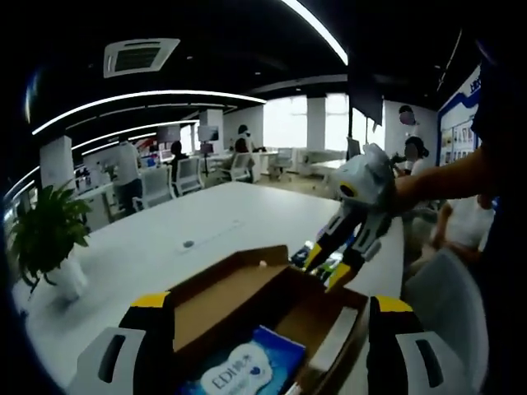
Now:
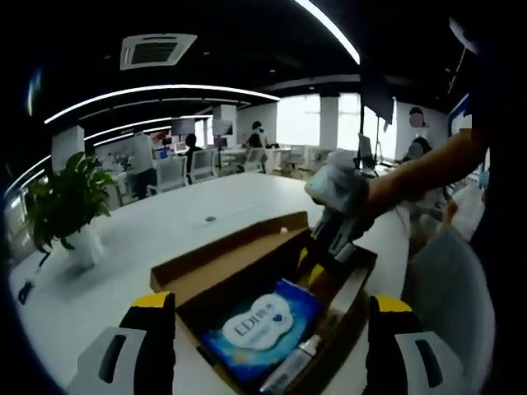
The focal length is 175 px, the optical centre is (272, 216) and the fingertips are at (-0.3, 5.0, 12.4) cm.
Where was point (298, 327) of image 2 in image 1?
[278, 379]
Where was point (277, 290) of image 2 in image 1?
[256, 338]
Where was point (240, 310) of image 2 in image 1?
[216, 361]
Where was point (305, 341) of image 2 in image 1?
[285, 392]
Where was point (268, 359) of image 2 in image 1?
out of view
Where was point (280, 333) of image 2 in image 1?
[259, 386]
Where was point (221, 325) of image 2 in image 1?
[199, 376]
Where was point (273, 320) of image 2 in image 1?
[251, 374]
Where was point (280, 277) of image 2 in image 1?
[258, 324]
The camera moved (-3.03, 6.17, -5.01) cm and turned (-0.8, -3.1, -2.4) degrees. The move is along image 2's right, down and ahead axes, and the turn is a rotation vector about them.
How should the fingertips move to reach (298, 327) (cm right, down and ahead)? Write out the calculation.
In image 1: (278, 379)
Lens distortion: too large to triangulate
Estimated depth: about 21.5 cm
Right of the camera: about 3.8 cm
Down from the camera: about 16.1 cm
From the fingertips = (right, down, depth) - fingertips = (3.8, 16.1, 21.5) - (-0.3, 5.0, 12.4) = (4.1, 11.1, 9.1) cm
Between the fingers? no
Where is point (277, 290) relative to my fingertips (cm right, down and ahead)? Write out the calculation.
In image 1: (256, 338)
Lens distortion: too large to triangulate
Estimated depth: about 27.7 cm
Right of the camera: about 0.9 cm
Down from the camera: about 12.7 cm
From the fingertips = (right, down, depth) - fingertips = (0.9, 12.7, 27.7) - (-0.3, 5.0, 12.4) = (1.2, 7.7, 15.3) cm
Between the fingers? no
